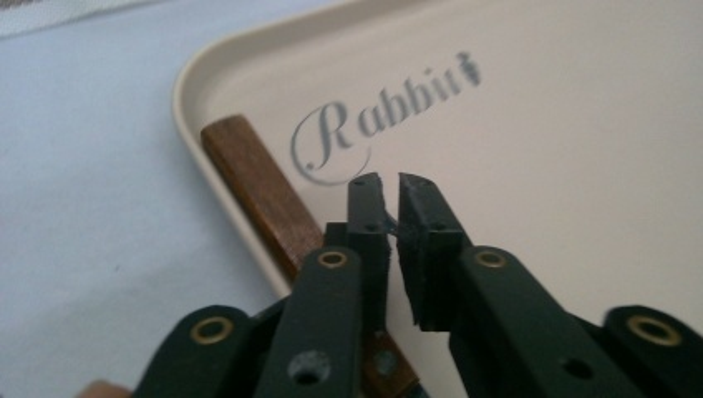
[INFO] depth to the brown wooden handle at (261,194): 11 centimeters
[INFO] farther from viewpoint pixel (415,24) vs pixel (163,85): pixel (415,24)
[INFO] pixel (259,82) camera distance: 14 centimeters
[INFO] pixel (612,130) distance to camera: 17 centimeters
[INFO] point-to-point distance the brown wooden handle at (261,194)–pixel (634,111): 18 centimeters
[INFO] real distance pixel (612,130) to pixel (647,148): 2 centimeters
